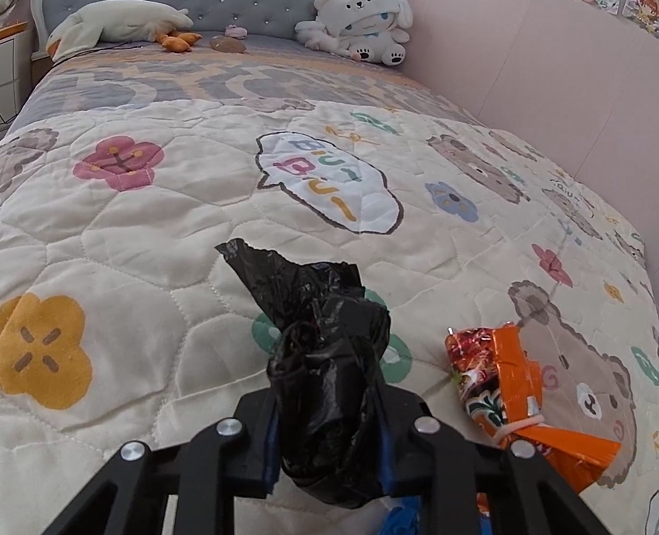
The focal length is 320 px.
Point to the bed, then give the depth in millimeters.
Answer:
(127,225), 182 millimeters

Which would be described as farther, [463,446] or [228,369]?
[228,369]

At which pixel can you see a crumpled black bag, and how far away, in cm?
(326,381), 8.8 cm

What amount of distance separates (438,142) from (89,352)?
655mm

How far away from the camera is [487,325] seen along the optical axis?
0.229m

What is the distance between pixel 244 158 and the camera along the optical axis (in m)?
0.292

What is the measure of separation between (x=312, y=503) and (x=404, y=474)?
7.3 centimetres

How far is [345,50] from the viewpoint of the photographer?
1551mm

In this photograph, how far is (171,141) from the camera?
0.273 m

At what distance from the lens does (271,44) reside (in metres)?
1.274

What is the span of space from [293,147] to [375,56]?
1725mm

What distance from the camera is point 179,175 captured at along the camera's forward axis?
0.785ft

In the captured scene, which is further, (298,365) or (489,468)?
(298,365)

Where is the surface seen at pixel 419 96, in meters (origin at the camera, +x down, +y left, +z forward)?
(-0.749, -0.389, 1.223)

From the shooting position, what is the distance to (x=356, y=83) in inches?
39.05

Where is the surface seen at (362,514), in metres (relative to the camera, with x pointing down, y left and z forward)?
(0.108, -0.015, 0.110)

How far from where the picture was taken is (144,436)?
0.104 meters

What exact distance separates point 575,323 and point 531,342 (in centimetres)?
12.1

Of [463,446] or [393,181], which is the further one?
[393,181]
